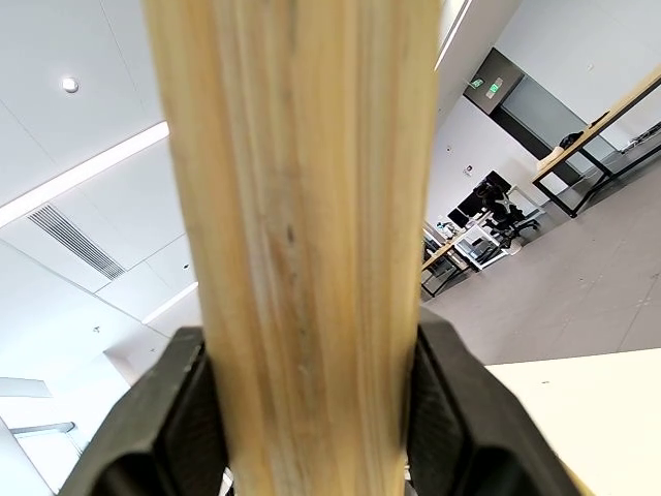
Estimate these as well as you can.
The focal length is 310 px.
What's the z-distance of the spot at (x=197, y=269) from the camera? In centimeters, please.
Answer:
6.3 cm
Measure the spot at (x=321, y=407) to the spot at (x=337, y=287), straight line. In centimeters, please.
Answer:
2.8 cm
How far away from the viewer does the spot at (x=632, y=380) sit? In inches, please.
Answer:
18.0 in
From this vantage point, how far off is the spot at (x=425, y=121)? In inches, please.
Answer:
2.3 in
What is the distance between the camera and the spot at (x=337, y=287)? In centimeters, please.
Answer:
6.3 cm
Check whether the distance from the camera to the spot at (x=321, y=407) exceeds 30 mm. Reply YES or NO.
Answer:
YES
